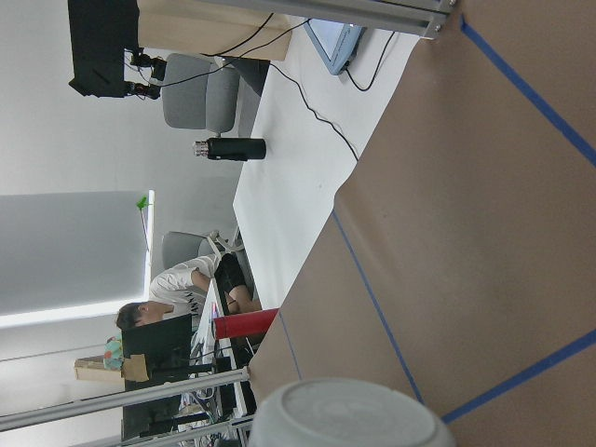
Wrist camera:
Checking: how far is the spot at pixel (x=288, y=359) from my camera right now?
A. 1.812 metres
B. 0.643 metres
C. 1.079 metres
C. 1.079 metres
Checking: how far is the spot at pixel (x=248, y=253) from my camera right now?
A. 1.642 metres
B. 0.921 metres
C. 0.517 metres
A. 1.642 metres
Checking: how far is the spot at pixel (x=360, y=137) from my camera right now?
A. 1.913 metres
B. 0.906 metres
B. 0.906 metres
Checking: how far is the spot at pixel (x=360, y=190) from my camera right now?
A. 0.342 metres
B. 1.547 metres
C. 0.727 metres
C. 0.727 metres
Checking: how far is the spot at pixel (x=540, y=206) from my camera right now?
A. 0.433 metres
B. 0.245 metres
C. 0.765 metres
A. 0.433 metres
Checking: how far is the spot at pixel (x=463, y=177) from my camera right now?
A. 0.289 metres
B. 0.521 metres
B. 0.521 metres
